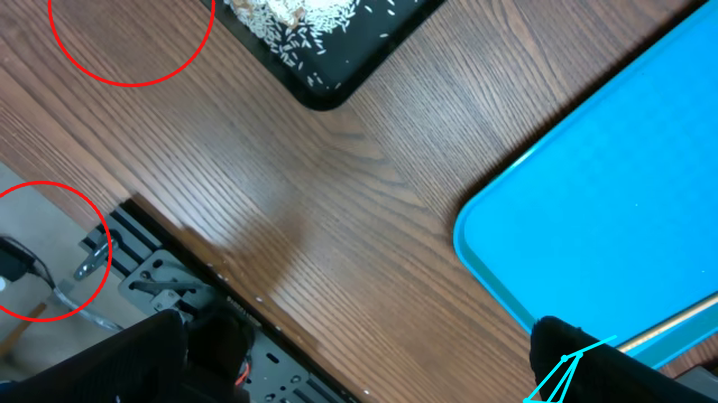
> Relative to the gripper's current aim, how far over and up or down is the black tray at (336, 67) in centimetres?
left by 2.1, up by 4.0
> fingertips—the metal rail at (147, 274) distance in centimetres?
31.2
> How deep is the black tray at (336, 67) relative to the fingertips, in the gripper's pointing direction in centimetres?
25.5
